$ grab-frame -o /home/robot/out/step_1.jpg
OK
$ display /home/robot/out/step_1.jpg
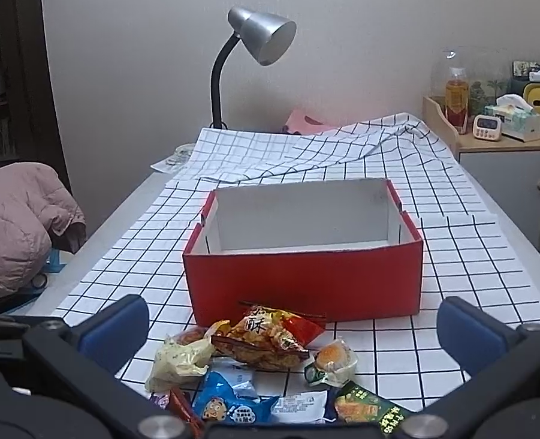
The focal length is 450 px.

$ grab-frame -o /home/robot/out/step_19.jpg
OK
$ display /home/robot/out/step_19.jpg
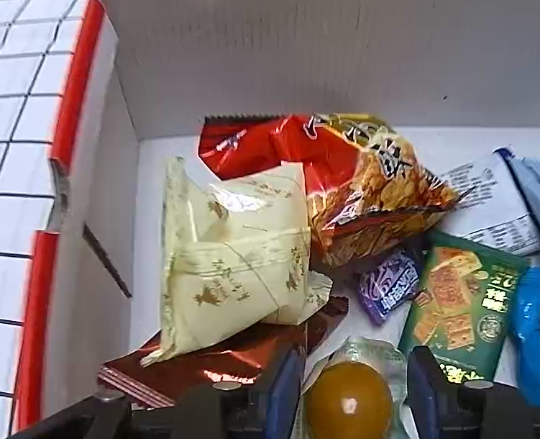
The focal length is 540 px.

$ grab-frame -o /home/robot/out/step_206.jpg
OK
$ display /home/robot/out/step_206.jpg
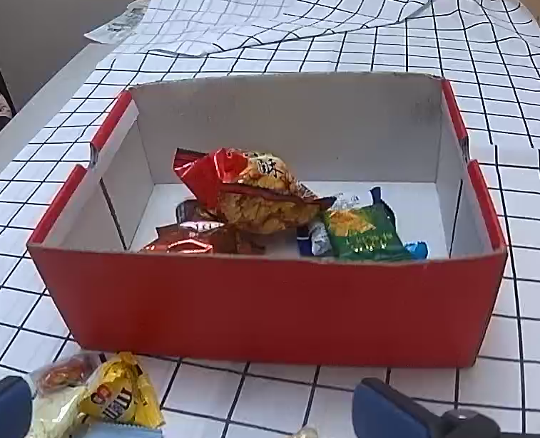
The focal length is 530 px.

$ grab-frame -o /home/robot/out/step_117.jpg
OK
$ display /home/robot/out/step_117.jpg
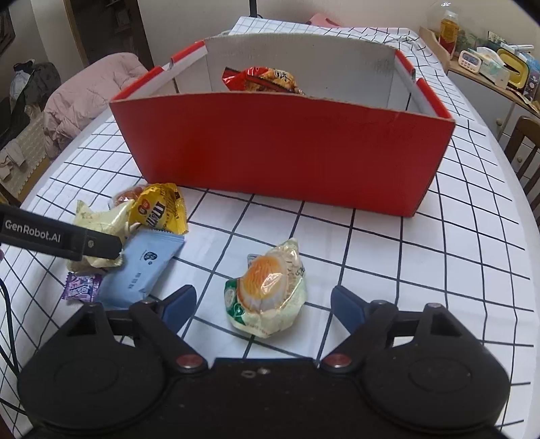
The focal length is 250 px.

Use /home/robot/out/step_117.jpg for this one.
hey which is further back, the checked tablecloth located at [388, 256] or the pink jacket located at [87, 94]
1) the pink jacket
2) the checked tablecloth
1)

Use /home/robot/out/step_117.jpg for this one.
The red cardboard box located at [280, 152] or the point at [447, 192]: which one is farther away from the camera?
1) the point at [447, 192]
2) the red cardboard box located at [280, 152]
1)

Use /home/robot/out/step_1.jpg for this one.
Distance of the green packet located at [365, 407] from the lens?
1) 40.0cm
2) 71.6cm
1)

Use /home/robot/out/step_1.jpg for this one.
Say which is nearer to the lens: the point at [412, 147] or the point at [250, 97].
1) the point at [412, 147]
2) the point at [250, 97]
1)

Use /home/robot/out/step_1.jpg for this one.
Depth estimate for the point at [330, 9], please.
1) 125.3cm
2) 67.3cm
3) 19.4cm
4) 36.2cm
1)

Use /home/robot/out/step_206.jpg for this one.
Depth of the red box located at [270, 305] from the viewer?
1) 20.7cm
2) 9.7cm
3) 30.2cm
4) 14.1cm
3)

